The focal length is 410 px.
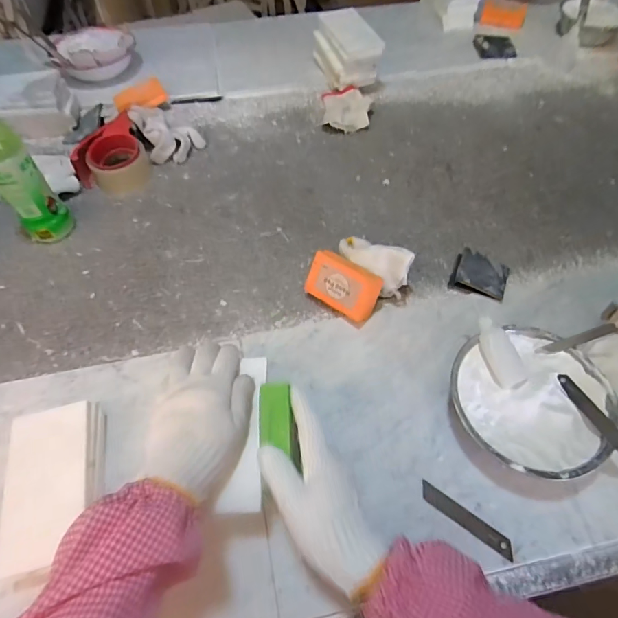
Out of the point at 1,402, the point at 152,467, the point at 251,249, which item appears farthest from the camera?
the point at 251,249

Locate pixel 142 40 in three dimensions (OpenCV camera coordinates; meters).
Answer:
(-0.394, -0.635, 0.978)

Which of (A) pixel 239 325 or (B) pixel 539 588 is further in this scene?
(A) pixel 239 325

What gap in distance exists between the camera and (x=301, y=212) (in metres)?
0.677

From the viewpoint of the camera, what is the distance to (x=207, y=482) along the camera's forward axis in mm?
334

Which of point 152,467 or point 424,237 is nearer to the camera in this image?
point 152,467

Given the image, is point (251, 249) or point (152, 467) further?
point (251, 249)

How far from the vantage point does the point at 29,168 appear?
56.0 cm

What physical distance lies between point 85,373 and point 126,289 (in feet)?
0.446

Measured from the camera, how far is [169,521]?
289mm

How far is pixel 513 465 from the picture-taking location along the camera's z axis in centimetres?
40.2

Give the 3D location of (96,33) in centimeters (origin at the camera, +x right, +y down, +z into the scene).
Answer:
(-45.2, -58.5, 88.0)

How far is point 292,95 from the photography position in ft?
2.820

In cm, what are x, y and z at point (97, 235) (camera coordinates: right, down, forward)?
(-33.2, -11.6, 65.1)

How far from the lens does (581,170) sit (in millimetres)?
743

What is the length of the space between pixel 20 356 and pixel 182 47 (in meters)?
0.807

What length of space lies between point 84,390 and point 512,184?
72.4 centimetres

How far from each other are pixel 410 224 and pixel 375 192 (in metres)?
0.091

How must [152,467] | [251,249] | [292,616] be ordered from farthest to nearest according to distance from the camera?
[251,249] → [292,616] → [152,467]

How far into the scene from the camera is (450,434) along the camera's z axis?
0.465 m

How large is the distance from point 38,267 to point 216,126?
415 mm

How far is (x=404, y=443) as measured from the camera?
46.1cm

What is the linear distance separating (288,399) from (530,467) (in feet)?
0.798
